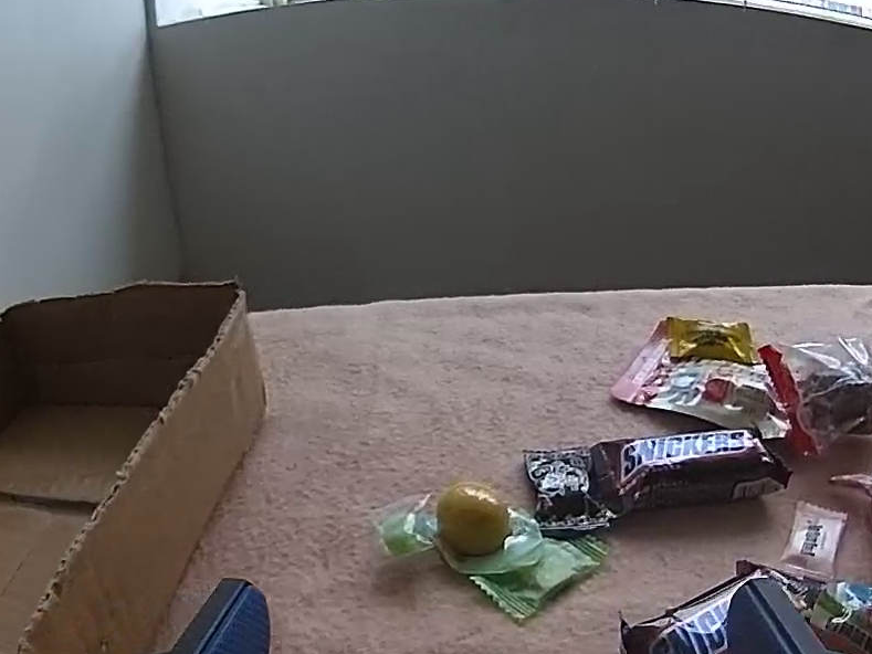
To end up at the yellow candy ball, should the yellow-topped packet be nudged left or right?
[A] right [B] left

B

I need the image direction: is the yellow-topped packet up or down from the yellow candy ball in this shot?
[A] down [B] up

B

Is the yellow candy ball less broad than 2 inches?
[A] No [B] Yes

B

